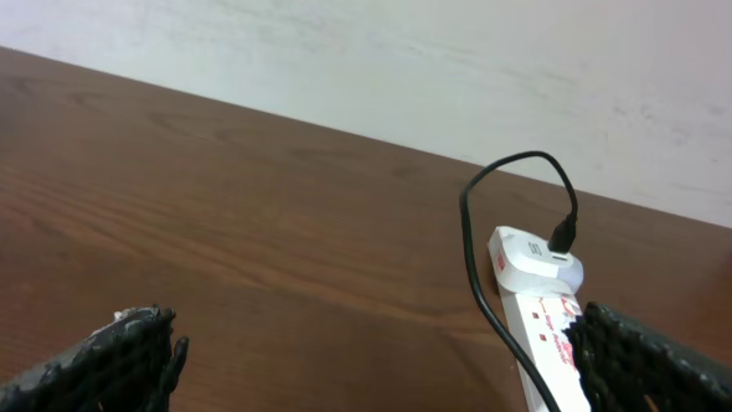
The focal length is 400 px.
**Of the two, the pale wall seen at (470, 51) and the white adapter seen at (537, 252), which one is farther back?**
It's the pale wall.

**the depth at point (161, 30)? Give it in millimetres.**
Its depth is about 571 mm.

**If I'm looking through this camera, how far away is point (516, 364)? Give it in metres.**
That's 0.302 m.

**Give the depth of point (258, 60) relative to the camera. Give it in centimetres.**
The depth is 58.2 cm.

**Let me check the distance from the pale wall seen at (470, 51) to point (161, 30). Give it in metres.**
Roughly 0.441 m in a straight line.

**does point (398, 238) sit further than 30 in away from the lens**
No.

